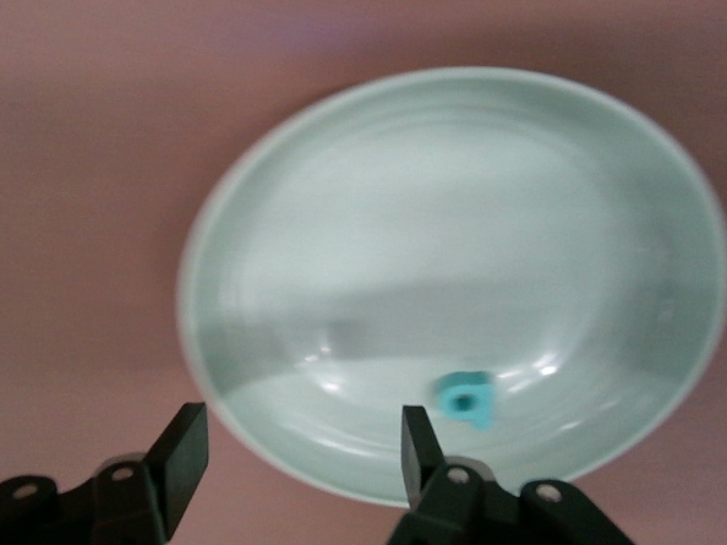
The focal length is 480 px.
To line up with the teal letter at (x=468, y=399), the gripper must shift right.
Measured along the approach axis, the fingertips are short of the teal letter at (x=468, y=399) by 5.5cm.
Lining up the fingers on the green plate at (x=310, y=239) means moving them 0.0cm right and 6.3cm up.
